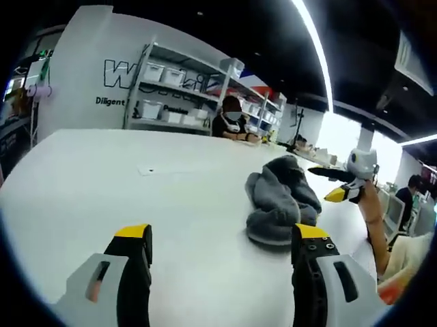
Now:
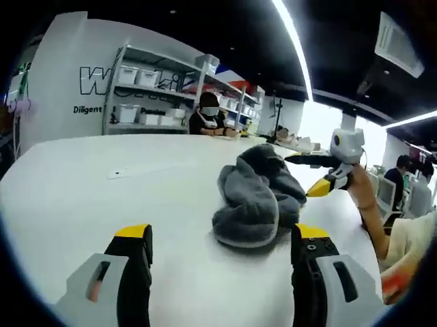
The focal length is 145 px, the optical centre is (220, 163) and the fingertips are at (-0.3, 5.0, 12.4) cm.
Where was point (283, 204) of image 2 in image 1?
[303, 212]
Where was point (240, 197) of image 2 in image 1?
[271, 202]
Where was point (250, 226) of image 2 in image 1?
[279, 228]
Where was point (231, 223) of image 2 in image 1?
[262, 224]
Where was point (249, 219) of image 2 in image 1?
[279, 222]
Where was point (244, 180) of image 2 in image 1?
[269, 187]
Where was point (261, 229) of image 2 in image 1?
[287, 231]
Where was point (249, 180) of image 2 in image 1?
[274, 188]
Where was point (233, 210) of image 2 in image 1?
[266, 213]
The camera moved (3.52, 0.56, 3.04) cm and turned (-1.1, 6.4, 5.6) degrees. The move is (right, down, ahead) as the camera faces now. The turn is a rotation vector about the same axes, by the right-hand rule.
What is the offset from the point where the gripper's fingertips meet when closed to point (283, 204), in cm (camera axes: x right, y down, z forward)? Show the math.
Same point in image 1: (303, 212)
Lens distortion: too large to triangulate
Depth by eye ≈ 20.8 cm
Right of the camera ≈ 9.9 cm
Down from the camera ≈ 6.5 cm
Offset = (right, down, depth) - fingertips = (9.9, 6.5, 20.8) - (-0.3, 5.0, 12.4) = (10.2, 1.5, 8.4) cm
If I closed now, would that point be between the fingertips? no
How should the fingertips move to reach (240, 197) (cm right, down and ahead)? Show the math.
Same point in image 1: (271, 202)
Lens distortion: too large to triangulate
Depth by eye ≈ 20.3 cm
Right of the camera = (x - centre x) × depth / focal length = (240 - 220) × 20.3 / 145 = 2.8 cm
Down from the camera = (y - centre y) × depth / focal length = (197 - 163) × 20.3 / 145 = 4.8 cm
Offset = (right, down, depth) - fingertips = (2.8, 4.8, 20.3) - (-0.3, 5.0, 12.4) = (3.1, -0.2, 7.9) cm
If I closed now, would that point be between the fingertips? no
